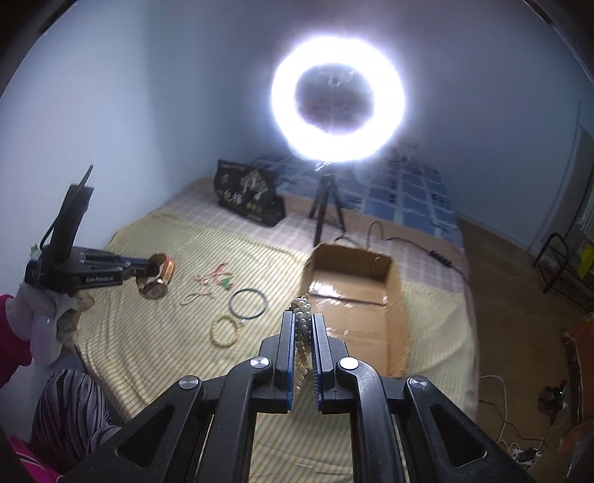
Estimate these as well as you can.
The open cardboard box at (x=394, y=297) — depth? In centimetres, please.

40.4 centimetres

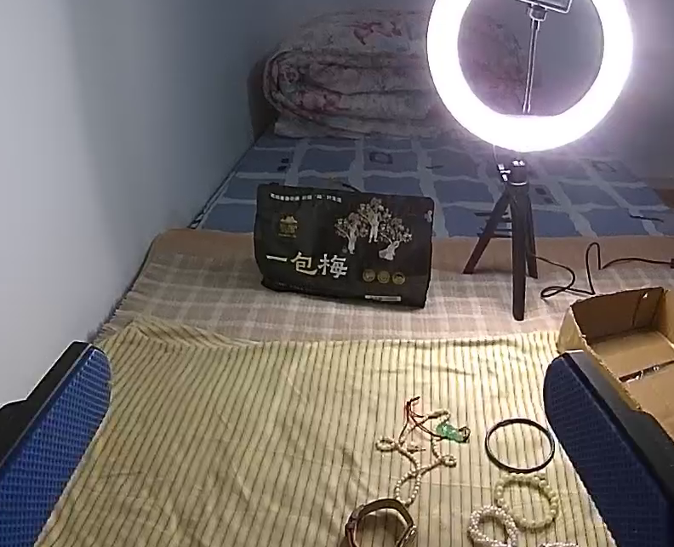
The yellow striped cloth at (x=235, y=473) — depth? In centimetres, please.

46.3 centimetres

